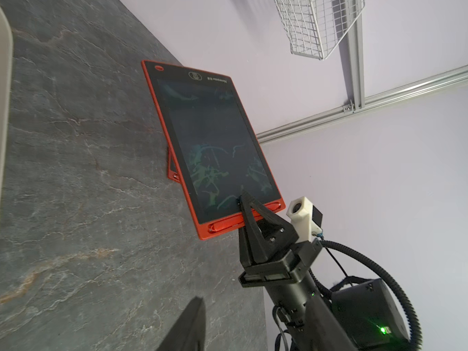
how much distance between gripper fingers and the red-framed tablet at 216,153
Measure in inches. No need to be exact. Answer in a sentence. From the fingertips, the distance to the red-framed tablet at 216,153 comes to 8 inches.
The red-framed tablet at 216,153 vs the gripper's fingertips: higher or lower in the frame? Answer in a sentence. In the frame, the red-framed tablet at 216,153 appears higher than the gripper's fingertips.
